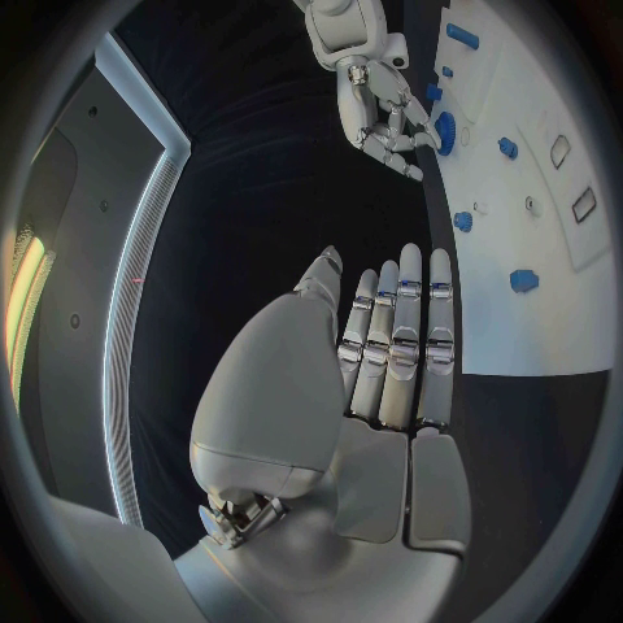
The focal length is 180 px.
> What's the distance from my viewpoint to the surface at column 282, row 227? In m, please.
about 0.72 m
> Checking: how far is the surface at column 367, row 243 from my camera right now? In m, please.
about 0.61 m
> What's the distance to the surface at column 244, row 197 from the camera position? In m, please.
about 0.79 m
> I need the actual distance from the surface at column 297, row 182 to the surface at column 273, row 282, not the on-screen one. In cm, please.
about 40 cm
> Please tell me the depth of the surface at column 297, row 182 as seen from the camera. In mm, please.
about 735 mm
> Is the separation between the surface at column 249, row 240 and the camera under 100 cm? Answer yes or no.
yes
